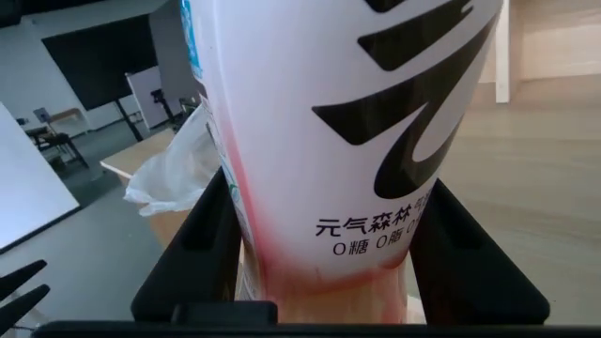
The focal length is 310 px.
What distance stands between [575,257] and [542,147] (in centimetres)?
24.2

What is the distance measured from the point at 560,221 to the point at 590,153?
0.173 metres

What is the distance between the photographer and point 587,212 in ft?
1.115

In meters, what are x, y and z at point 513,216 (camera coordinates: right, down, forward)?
(0.255, 0.055, 0.363)

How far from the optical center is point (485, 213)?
379 mm

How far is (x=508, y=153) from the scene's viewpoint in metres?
0.486

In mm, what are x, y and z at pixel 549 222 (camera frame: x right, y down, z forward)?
(279, 59, 340)

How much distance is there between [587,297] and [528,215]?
0.116 meters

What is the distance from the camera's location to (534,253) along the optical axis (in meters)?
0.310

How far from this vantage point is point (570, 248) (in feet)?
1.001

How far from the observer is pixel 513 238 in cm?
33.4

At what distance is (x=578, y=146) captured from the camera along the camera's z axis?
17.73 inches

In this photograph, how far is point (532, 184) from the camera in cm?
40.5

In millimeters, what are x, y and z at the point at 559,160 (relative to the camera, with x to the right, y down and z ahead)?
(373, -14, 437)

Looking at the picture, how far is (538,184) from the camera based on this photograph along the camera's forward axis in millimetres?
403

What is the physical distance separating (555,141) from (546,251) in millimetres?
261
